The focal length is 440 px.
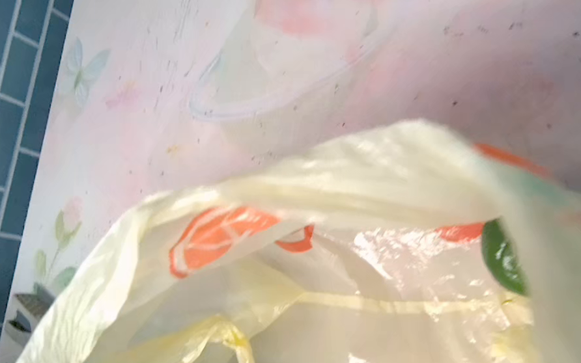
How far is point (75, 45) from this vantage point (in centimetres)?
76.9

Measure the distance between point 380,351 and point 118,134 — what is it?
46.1cm

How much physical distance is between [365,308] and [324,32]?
0.265 metres

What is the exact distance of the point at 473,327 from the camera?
28.6 cm

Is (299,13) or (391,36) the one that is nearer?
(391,36)

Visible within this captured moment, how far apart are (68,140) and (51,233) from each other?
130 mm

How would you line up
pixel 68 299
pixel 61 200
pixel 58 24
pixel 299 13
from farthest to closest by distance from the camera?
pixel 58 24 → pixel 61 200 → pixel 299 13 → pixel 68 299

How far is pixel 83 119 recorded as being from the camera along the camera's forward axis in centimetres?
69.7

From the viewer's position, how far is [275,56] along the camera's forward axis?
0.496m

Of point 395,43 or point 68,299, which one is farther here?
point 395,43

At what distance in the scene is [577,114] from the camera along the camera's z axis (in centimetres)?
29.3

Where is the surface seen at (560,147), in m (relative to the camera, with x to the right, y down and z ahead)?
(0.193, -0.023, 0.294)

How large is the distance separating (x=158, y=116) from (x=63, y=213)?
208mm

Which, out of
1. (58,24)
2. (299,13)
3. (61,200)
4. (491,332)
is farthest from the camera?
(58,24)

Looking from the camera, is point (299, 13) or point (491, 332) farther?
point (299, 13)

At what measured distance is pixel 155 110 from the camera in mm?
597

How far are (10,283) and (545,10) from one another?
30.59 inches

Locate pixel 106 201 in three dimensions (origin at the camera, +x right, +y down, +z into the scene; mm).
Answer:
(-231, 30, 611)

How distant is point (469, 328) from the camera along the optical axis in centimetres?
28.7

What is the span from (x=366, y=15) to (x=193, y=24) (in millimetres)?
255

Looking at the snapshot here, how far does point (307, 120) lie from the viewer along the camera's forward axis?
44.5 centimetres

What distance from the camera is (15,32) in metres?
0.748

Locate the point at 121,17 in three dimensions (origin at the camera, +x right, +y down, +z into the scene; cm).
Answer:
(-23.3, -21.3, 70.6)
